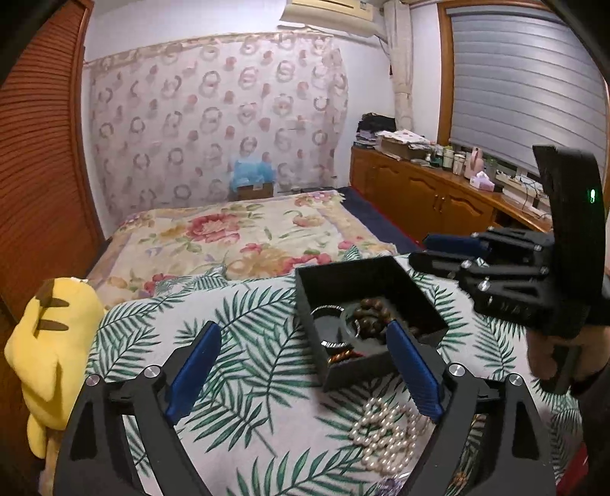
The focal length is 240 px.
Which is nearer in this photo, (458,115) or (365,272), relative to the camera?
(365,272)

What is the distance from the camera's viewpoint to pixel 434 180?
1317mm

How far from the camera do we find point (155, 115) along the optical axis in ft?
4.35

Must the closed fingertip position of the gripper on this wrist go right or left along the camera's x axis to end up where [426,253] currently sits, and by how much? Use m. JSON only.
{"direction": "right", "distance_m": 0.092}

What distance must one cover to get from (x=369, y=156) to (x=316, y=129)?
0.53 metres

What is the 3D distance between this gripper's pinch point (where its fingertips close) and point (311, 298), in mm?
149

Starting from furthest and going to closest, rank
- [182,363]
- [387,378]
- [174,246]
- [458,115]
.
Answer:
[458,115] → [174,246] → [387,378] → [182,363]

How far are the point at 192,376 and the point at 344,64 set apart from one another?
2.42 metres

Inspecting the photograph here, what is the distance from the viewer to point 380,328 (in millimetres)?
241

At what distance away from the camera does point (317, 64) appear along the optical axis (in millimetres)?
1531

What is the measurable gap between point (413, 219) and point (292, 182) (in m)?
1.12

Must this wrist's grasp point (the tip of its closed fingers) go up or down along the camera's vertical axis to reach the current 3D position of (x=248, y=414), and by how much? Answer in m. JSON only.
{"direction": "down", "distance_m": 0.105}

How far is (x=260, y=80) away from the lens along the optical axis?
1500mm

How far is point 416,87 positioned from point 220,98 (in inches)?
67.81

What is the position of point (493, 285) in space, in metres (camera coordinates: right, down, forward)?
(0.111, 0.015, 0.105)

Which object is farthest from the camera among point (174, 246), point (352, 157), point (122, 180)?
point (352, 157)

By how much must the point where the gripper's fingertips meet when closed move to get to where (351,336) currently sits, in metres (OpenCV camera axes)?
(0.047, 0.043, 0.096)

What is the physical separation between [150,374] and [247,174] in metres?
2.00

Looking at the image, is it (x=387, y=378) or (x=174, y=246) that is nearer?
(x=387, y=378)

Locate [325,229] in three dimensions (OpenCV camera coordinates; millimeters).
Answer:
(95, -141, 1070)

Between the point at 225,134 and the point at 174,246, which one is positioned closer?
the point at 174,246

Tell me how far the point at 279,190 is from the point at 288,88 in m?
0.96

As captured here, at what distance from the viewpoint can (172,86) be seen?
4.105ft

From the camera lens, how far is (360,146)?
6.671ft

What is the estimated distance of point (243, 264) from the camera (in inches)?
31.78

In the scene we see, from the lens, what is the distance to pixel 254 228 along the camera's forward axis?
3.520ft

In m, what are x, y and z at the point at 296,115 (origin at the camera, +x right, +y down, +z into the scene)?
(-0.069, -1.255, 1.760)
